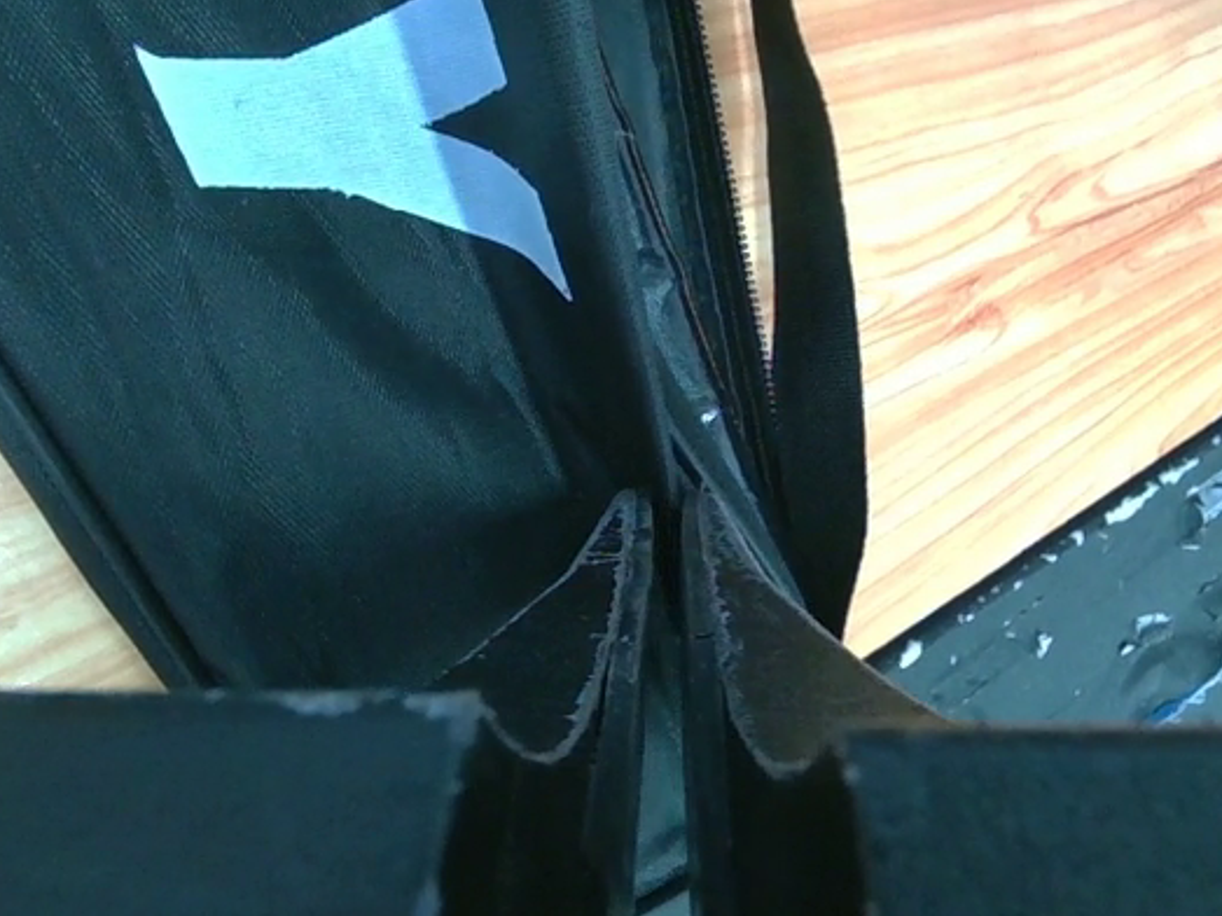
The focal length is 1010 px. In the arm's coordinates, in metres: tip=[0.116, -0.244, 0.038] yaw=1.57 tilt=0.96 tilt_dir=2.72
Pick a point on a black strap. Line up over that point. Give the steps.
Black strap: at (814, 290)
Where the gripper would land: (576, 485)
Error right in the image ≈ 0.050 m
Error up in the image ≈ 0.035 m
Image right, in the arm's axes = (cos(yaw), sin(yaw)) = (cos(1.57), sin(1.57)) = (0.001, 1.000)
Image up, in the arm's axes = (-sin(yaw), cos(yaw)) = (-1.000, 0.001)
Move = error right × image right + error up × image up = 0.050 × (0.001, 1.000) + 0.035 × (-1.000, 0.001) = (-0.035, 0.050) m
New position = tip + move = (0.116, -0.244) + (-0.035, 0.050) = (0.081, -0.194) m
Distance to move = √((-0.035)² + 0.050²) = 0.061 m
Lined up to begin with (within 0.02 m)? 0.061 ≥ 0.02, so no
